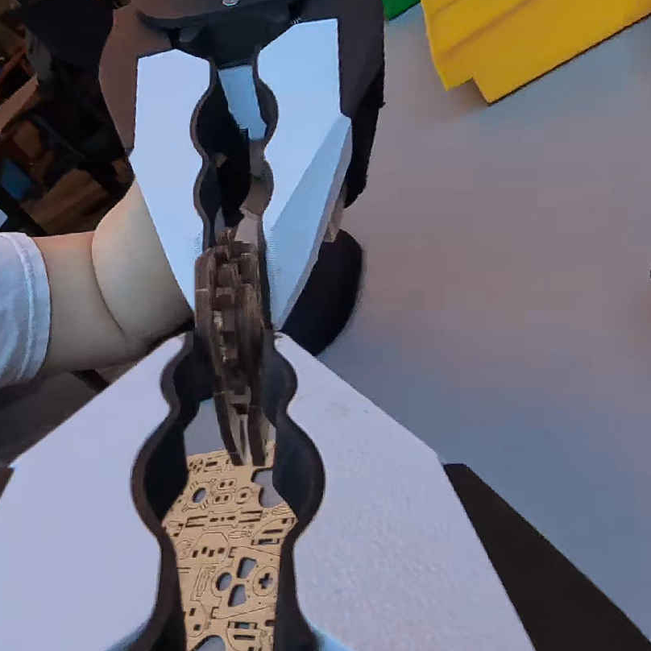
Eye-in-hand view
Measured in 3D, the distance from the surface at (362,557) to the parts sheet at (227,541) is 27.2 cm.
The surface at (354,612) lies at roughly 7.1 cm from the camera.
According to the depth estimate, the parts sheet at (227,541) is 33.0 cm from the camera.
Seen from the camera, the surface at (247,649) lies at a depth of 27.6 cm.
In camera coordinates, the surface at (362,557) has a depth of 7.9 cm.
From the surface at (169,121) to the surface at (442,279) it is 22.2 cm.
